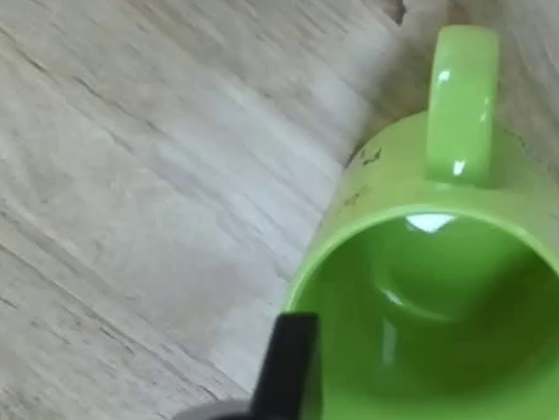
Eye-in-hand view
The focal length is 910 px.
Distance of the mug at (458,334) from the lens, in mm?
Approx. 325mm.

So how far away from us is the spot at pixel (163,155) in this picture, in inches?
Approx. 13in.

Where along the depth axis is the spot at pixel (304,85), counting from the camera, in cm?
Approx. 32cm.

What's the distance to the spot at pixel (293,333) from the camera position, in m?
Approx. 0.15m.

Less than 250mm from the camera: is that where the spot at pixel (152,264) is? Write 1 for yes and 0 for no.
0

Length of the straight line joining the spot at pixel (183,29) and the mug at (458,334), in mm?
Approx. 144mm.

